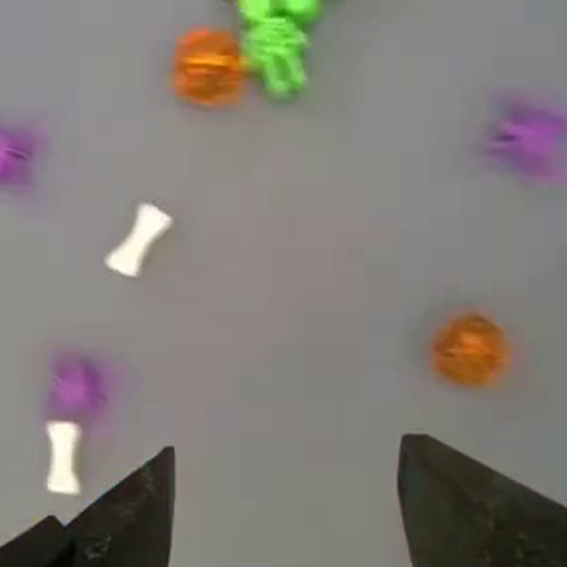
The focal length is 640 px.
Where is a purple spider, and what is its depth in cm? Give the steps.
Location: (534, 129)
Edges: (521, 174), (545, 107)
Apparent size = √((545 − 521)² + (174 − 107)²) = 71 px
True size ≈ 2.3 cm
Depth = focal length × true size / apparent size = 640 × 2.3 / 71 = 20.7 cm
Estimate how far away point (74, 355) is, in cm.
22.4
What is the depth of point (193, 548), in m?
0.223
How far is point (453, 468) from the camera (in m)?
0.089
